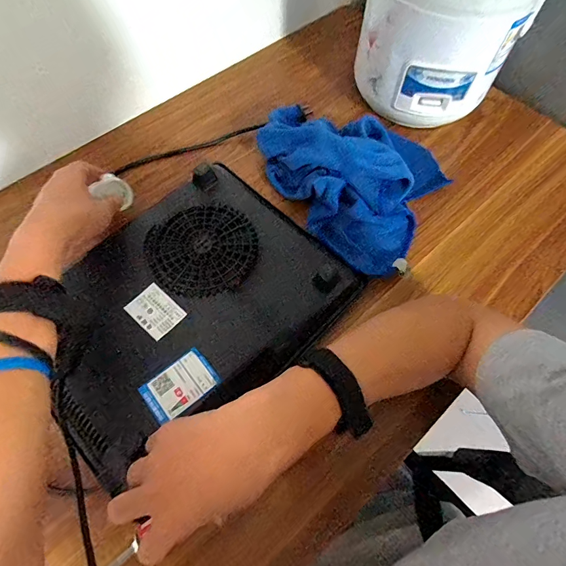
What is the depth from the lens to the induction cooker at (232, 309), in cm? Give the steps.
Opposite edges: (76, 450), (333, 252)
Physical size parallel to the image plane: about 35.6 cm
Size in the image = sqrt((333 - 76)^2 + (450 - 252)^2) = 324 px
Focal length: about 370 px
Depth = focal length * physical size / size in the image = 370 * 35.6 / 324 = 40.7 cm
